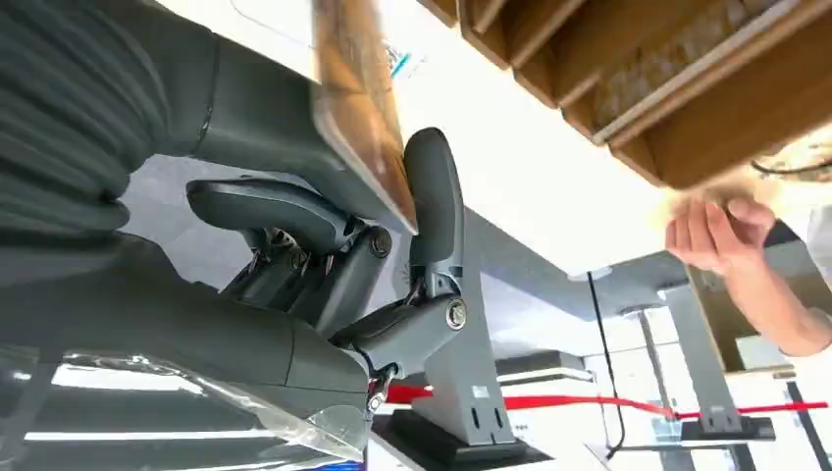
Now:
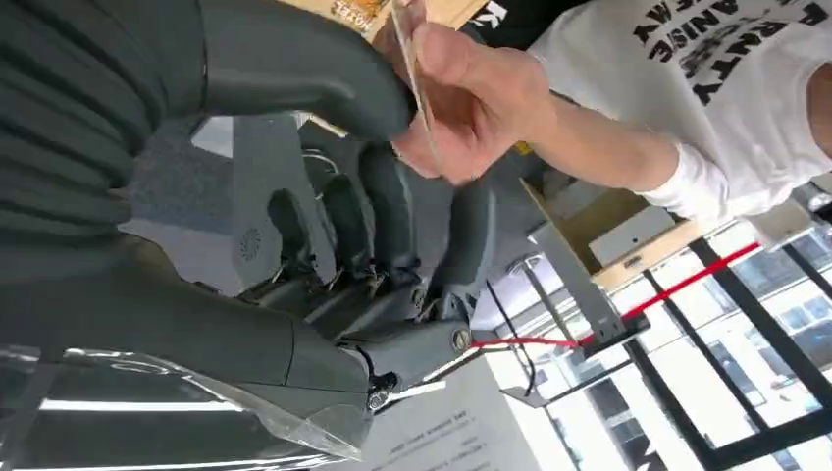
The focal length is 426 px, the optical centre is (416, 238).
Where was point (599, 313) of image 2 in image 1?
[716, 400]
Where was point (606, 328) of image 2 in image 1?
[718, 418]
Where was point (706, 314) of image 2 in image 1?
out of view
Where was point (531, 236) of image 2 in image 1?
[661, 292]
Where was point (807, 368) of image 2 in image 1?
out of view
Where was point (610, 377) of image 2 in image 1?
[697, 456]
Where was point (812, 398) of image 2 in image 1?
out of view
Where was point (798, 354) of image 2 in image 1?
out of view
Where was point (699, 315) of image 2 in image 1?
out of view
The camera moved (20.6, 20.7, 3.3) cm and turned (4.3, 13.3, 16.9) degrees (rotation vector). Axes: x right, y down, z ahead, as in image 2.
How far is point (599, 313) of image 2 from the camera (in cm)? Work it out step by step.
Same point in image 1: (716, 400)
Lens distortion: small
With the camera's turn undone = (716, 400) rotated by (-4.3, -13.3, -16.9) degrees = (626, 342)
Shift in y = 342 - 313 = 29 px
Pixels from centre = 342 - 238 = 104 px
Depth = (focal length × move down - pixels from centre × move ahead) / shift = (426 × 20.7 - 104 × 3.3) / 29 = (8818.2 - 343.2) / 29 = 8475 / 29 = 292.2 cm
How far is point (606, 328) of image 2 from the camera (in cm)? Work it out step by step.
Same point in image 1: (718, 418)
Lens distortion: small
With the camera's turn undone = (718, 418) rotated by (-4.3, -13.3, -16.9) degrees = (632, 357)
Shift in y = 357 - 328 = 29 px
Pixels from centre = 357 - 238 = 119 px
Depth = (focal length × move down - pixels from centre × move ahead) / shift = (426 × 20.7 - 119 × 3.3) / 29 = (8818.2 - 392.7) / 29 = 8425.5 / 29 = 290.5 cm
